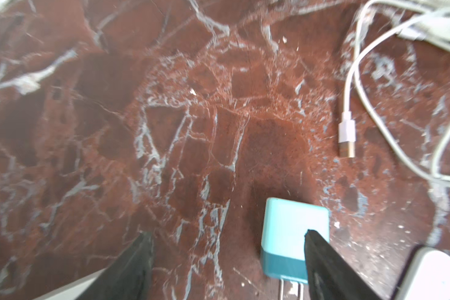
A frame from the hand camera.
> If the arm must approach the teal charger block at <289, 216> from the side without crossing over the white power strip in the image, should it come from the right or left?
left
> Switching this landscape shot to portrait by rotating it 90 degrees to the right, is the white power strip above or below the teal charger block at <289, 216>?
below
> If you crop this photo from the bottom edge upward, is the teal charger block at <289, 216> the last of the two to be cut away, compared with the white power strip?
yes
